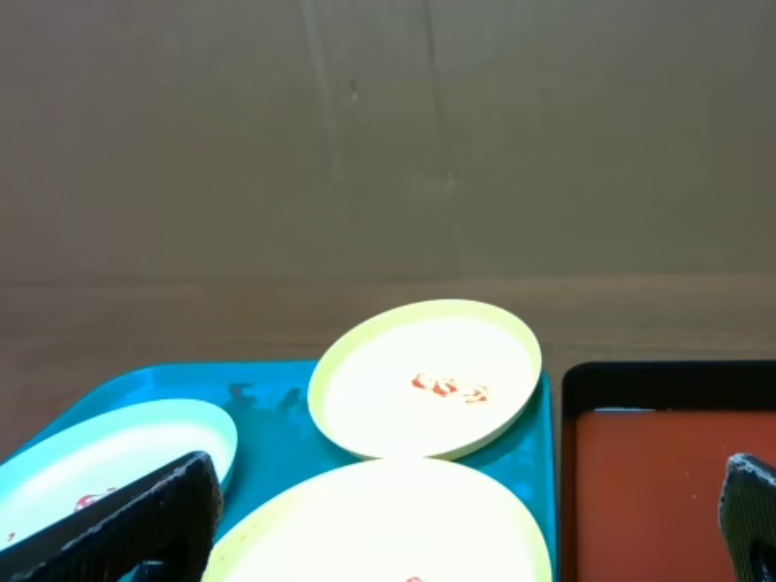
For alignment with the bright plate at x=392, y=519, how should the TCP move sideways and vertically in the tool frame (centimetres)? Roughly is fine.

5 centimeters left and 18 centimeters down.

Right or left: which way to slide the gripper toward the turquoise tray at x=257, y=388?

Left.

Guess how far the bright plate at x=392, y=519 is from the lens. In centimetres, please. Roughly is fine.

~31 centimeters.

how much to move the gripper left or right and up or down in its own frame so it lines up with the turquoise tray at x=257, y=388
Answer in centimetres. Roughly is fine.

19 centimeters left and 21 centimeters down.

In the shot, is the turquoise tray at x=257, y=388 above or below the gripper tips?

Above.

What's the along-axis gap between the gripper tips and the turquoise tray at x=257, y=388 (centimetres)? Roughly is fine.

~32 centimeters.

